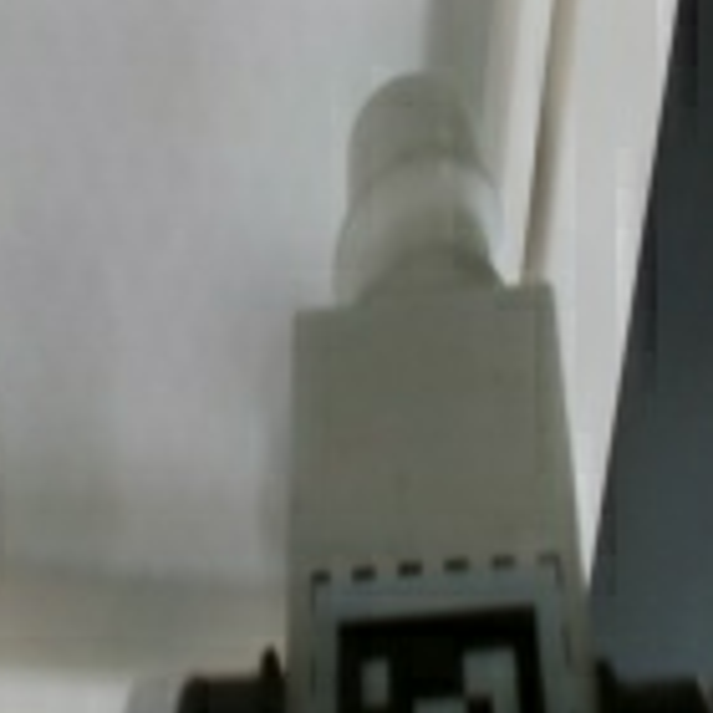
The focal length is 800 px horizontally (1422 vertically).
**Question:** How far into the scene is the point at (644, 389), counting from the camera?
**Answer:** 22.0 centimeters

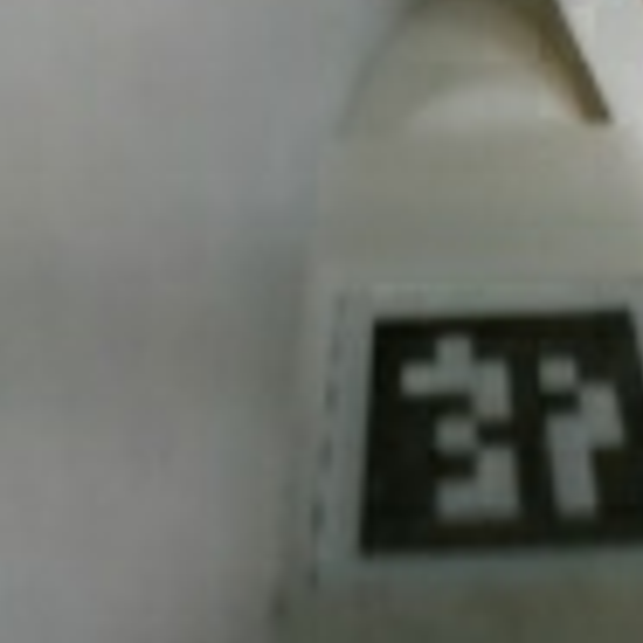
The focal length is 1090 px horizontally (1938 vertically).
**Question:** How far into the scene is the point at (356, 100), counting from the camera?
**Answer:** 12.9 centimeters

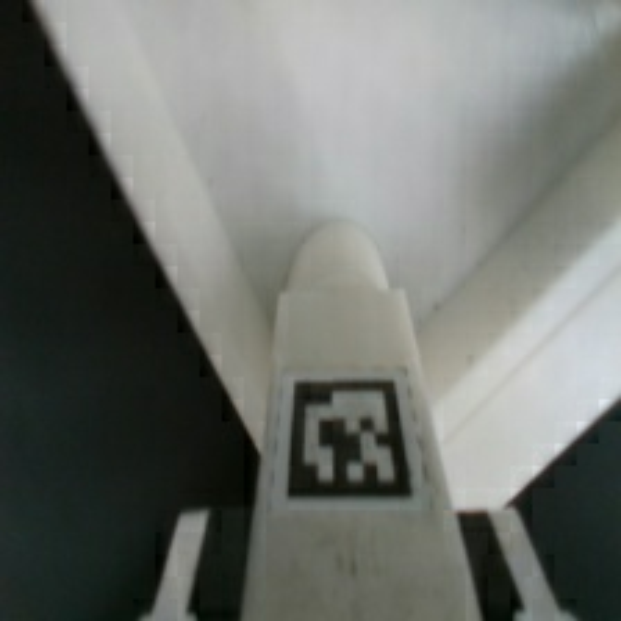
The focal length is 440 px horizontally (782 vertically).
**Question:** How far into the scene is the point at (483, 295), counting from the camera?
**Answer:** 12.8 centimeters

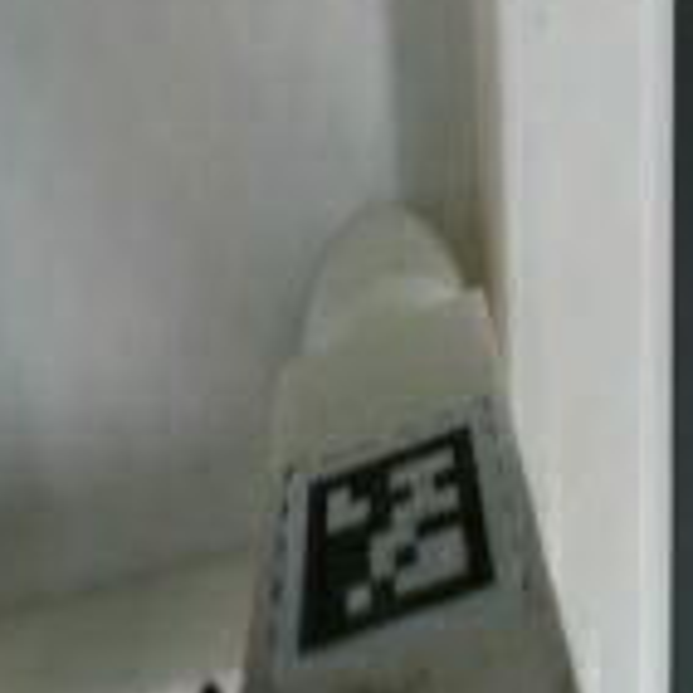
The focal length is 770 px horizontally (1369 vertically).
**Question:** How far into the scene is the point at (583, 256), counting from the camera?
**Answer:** 12.2 centimeters

